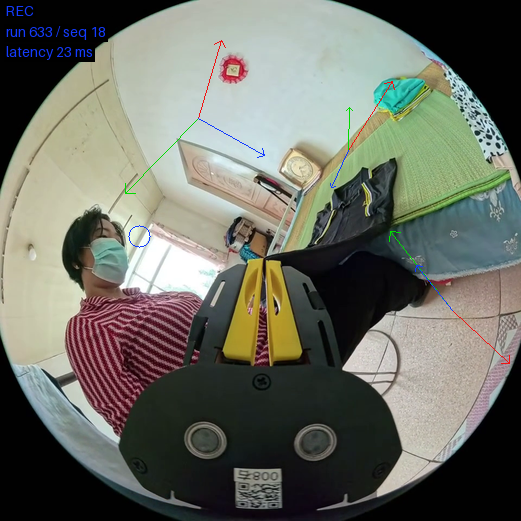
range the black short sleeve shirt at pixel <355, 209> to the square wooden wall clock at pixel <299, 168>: 919 mm.
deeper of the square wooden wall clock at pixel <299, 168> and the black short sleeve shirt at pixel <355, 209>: The square wooden wall clock.
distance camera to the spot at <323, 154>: 934 mm.
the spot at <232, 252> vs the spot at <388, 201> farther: The spot at <232, 252>.
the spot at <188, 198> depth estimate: 2617 mm.
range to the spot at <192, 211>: 2981 mm.
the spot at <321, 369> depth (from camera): 47 mm.
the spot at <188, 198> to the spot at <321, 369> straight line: 3226 mm.
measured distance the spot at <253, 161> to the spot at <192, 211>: 2166 mm.
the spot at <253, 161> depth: 1306 mm.
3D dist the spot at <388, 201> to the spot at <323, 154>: 955 mm.
